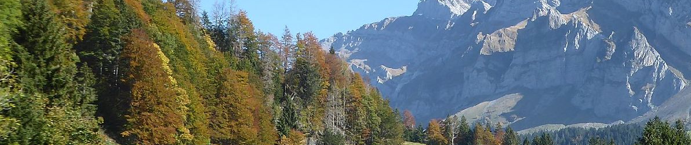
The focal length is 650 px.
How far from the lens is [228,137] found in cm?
7808

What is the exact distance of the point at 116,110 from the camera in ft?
220

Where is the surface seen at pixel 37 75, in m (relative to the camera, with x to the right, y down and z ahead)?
(-20.76, 0.22, 46.30)

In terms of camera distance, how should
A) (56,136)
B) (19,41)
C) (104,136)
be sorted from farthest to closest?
(104,136) > (19,41) > (56,136)

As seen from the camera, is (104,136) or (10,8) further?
(104,136)

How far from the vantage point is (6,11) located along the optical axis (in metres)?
51.0

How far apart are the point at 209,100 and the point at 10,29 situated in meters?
33.6

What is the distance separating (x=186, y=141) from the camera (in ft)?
228

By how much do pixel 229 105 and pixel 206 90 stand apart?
3.59 m

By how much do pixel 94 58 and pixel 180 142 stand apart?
1249 centimetres

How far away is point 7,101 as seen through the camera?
28138 millimetres

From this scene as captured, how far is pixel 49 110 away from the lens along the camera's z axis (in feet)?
121

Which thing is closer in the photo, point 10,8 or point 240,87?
point 10,8

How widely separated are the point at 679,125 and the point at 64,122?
60.6 meters

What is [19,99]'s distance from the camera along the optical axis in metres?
32.8

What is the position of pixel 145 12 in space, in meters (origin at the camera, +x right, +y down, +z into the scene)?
(-24.18, -7.34, 82.14)

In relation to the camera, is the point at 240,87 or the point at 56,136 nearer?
the point at 56,136

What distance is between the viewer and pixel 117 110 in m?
67.1

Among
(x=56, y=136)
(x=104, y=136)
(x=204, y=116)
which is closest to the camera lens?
(x=56, y=136)

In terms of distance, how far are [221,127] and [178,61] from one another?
9.41 m

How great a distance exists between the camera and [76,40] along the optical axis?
224 feet

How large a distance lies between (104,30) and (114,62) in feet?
11.0

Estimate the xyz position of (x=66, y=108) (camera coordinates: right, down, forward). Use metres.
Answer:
(-15.52, 2.07, 38.09)
